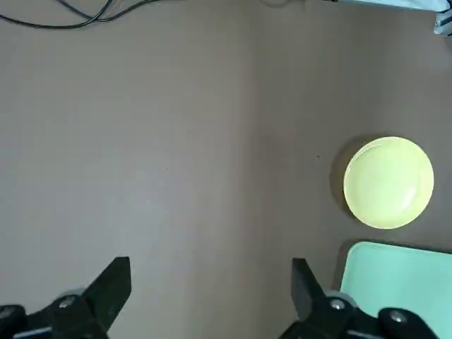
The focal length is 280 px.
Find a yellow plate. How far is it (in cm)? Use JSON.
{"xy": [388, 178], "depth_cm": 55.4}
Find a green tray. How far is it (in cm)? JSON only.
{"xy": [385, 275], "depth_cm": 57.4}
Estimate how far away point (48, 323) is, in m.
0.089
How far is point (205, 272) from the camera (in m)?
0.559
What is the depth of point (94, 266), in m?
0.548
